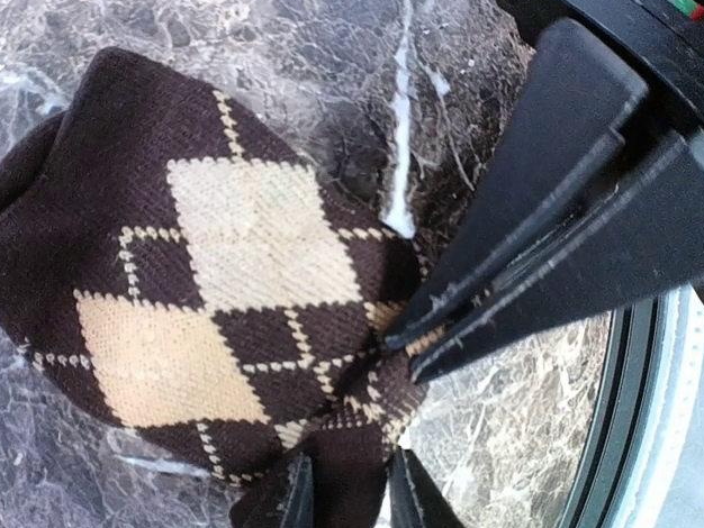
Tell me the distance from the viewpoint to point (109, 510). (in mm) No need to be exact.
83 mm.
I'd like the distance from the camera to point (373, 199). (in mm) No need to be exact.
About 110 mm from the camera.
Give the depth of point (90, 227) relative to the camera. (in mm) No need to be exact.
82 mm or so.
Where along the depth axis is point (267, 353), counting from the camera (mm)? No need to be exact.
About 93 mm.
